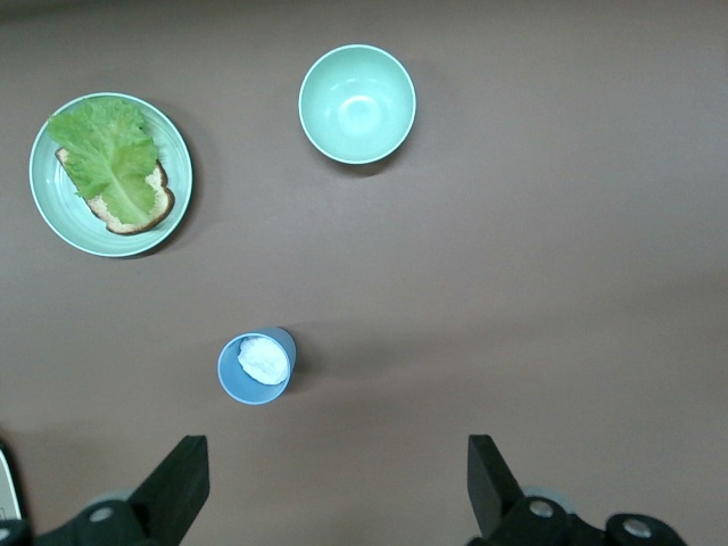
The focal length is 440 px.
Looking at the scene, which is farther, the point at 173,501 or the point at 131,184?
the point at 131,184

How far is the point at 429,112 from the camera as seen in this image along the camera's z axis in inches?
21.93

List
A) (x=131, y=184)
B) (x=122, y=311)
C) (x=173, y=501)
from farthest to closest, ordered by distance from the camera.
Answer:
(x=122, y=311)
(x=131, y=184)
(x=173, y=501)

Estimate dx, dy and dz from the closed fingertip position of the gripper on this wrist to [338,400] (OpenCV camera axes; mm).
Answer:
(-28, 101, 419)

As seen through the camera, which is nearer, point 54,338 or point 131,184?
point 131,184

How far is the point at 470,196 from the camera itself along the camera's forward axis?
0.565m

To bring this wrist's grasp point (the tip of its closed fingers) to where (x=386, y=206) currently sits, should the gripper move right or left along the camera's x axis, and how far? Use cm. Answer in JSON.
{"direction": "right", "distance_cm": 3.4}

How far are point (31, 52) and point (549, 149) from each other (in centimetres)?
66.6

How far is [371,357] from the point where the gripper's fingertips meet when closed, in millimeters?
418

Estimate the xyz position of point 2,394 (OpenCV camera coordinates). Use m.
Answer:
(-0.484, 0.154, 0.580)

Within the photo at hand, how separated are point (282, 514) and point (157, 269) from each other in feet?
1.211

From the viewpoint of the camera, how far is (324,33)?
0.550 m

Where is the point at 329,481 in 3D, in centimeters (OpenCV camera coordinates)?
(-5.1, 27.5, 59.1)

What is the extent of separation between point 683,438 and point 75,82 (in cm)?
92.1

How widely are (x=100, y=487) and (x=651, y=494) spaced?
0.746m

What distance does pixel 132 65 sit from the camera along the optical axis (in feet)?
1.809

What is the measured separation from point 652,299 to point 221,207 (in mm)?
575

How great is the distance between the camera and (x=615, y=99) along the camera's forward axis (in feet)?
1.826

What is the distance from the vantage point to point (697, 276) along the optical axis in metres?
0.573

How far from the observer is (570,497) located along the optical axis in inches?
23.37

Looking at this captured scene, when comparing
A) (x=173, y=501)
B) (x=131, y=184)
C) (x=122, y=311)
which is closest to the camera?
(x=173, y=501)

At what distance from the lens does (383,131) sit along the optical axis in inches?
21.34

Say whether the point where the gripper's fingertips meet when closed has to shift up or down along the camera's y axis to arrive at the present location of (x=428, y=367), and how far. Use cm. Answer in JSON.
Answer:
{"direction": "down", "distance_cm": 5.6}

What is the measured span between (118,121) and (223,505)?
51.3cm

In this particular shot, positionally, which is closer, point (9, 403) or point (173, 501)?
point (173, 501)

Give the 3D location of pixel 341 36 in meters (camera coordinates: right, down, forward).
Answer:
(-0.032, -0.302, 0.550)

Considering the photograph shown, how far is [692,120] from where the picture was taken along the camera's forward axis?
0.559m
